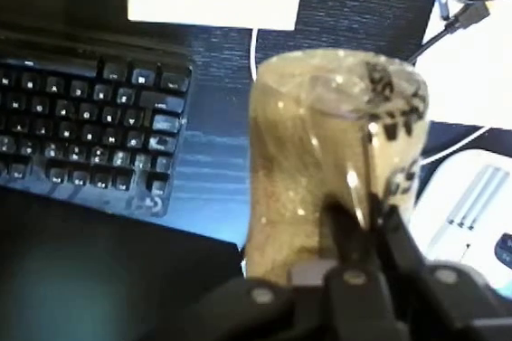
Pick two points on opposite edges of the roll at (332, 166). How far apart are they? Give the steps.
Real size ≈ 4.3 cm
Edges: (249, 164), (417, 170)
Size in pixels = √((417 - 249)² + (170 - 164)²) = 168 px
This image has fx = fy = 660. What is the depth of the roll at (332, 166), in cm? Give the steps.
Depth = focal length × real size / size in pixels = 660 × 4.3 / 168 = 16.9 cm
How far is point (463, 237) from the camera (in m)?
0.708
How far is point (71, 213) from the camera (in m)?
0.545
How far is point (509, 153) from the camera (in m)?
0.680
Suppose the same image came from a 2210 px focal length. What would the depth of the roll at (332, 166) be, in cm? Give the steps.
Depth = focal length × real size / size in pixels = 2210 × 4.3 / 168 = 56.6 cm
